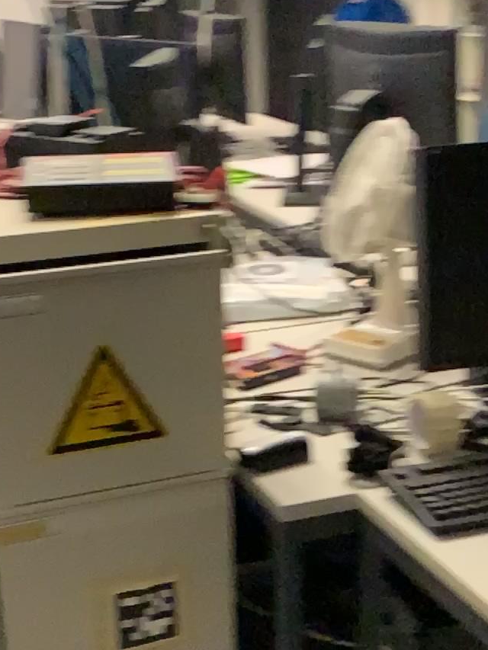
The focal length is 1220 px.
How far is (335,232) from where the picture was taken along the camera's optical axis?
224 centimetres

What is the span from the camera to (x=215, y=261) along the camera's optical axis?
177 cm

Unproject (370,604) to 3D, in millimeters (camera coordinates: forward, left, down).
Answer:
(1914, -202, 446)

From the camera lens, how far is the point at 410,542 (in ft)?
5.17

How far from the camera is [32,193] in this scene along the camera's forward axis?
5.74ft

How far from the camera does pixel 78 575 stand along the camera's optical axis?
1762 millimetres

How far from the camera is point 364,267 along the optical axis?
2197 mm

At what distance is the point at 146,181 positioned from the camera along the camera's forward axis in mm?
1773

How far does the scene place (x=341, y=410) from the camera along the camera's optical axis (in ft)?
6.65

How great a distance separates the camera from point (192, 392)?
176 centimetres

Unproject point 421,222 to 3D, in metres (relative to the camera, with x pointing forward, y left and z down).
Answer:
(1.91, -0.27, -0.16)

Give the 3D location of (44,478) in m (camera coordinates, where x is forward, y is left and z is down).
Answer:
(1.70, 0.28, 0.22)
